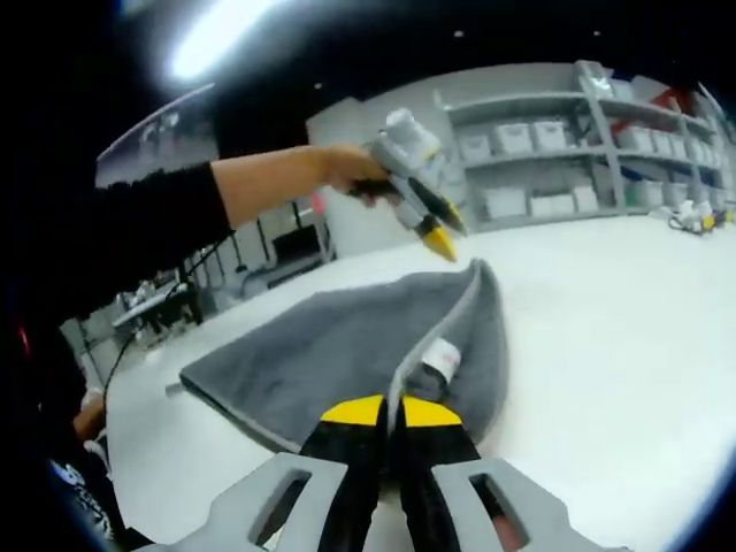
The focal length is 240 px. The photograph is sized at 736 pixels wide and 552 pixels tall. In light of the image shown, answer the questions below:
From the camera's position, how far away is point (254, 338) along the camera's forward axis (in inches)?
12.78

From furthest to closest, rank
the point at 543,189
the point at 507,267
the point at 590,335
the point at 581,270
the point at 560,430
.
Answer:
the point at 543,189
the point at 507,267
the point at 581,270
the point at 590,335
the point at 560,430

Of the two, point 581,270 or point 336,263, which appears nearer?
point 581,270

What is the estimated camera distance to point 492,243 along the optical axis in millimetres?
679

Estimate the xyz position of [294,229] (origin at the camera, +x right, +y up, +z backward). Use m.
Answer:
(-1.502, 0.988, -3.927)

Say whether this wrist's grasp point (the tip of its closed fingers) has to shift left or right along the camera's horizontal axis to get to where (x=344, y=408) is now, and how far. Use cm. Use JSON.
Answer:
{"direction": "left", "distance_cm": 2.8}

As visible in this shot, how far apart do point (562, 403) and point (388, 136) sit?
1.031 ft

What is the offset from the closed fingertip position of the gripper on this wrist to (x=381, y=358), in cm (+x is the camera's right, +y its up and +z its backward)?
(-1.3, -0.6, -7.6)

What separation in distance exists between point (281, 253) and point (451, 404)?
413.9 cm

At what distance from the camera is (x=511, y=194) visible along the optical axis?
2004mm

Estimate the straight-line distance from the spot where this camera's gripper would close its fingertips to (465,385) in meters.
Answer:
0.047

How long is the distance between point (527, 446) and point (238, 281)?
262.6 centimetres

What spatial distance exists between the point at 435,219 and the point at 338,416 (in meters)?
0.286

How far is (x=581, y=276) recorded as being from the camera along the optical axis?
0.873 feet

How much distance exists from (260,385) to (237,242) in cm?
529.1

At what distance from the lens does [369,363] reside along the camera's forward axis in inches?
7.81

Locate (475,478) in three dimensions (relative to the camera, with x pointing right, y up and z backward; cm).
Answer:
(2.7, -5.6, -5.1)

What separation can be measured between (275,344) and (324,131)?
3.176 meters

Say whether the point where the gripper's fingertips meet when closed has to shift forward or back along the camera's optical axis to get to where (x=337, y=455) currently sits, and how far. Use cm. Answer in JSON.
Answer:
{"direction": "back", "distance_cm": 6.5}

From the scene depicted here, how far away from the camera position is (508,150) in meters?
1.731

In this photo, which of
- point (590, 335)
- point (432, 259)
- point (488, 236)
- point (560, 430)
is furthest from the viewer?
point (488, 236)

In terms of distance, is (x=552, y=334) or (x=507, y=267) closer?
(x=552, y=334)

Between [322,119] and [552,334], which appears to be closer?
[552,334]

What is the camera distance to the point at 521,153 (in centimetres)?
166.0

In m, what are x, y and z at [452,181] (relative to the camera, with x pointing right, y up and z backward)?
(0.777, 1.180, -2.469)

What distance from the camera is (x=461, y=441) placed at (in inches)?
2.71

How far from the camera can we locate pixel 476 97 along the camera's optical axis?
204.6cm
